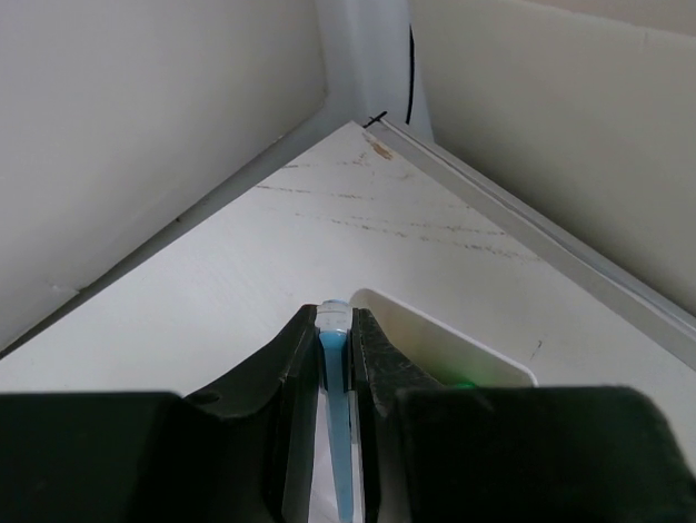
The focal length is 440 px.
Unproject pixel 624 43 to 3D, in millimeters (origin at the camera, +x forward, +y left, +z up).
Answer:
(258, -166, 130)

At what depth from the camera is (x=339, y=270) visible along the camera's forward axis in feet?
1.242

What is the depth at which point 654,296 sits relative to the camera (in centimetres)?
34.1

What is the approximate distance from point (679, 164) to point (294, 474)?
0.305 meters

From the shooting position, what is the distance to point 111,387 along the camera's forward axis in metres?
0.347

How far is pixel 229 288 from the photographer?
38.2cm

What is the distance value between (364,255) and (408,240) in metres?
0.042

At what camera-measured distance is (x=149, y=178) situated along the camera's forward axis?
0.437 metres

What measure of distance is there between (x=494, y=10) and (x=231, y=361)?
33.8cm

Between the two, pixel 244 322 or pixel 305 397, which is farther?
pixel 244 322

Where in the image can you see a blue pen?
(337, 451)

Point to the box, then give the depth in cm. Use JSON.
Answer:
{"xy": [439, 343], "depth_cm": 21.5}

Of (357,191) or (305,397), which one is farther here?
(357,191)

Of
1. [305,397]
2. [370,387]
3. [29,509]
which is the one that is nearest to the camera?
[29,509]

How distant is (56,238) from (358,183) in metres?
0.288

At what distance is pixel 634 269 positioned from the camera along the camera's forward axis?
0.358 metres

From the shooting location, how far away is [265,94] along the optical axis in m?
0.478

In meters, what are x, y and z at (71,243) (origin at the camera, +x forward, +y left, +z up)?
(0.418, 0.266, 0.018)

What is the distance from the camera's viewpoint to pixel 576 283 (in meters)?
0.350
